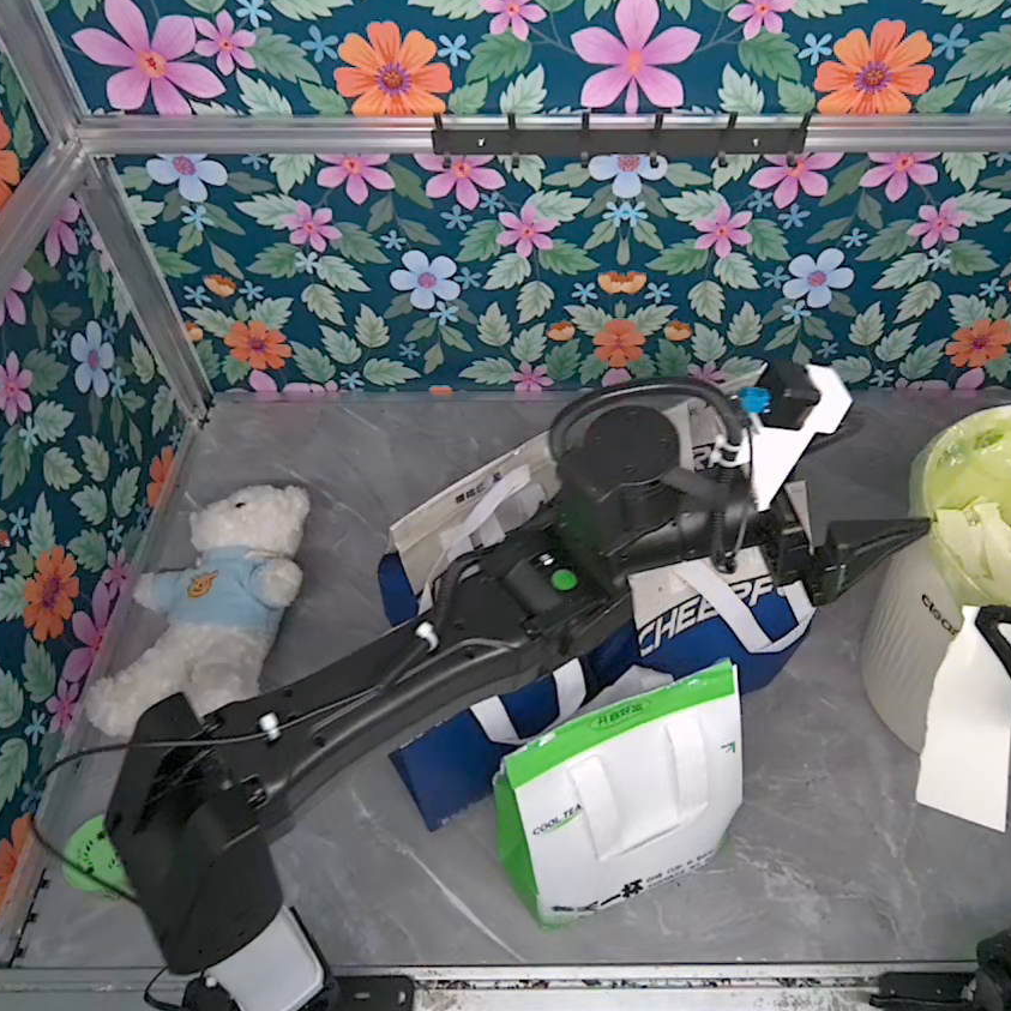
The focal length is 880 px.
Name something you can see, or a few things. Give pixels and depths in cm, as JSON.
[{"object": "green white takeout bag", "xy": [649, 796], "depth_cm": 73.8}]
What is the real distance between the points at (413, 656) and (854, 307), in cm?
87.9
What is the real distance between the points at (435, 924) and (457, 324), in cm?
71.6
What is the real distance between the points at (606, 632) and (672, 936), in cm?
41.1
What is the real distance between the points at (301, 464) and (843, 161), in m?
0.76
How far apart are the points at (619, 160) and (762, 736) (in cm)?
65.5
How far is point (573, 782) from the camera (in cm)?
67.3
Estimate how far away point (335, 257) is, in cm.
109.3
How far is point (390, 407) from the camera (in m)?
1.23
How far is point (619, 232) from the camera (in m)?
1.07
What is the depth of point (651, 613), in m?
0.80
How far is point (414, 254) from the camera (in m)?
1.09
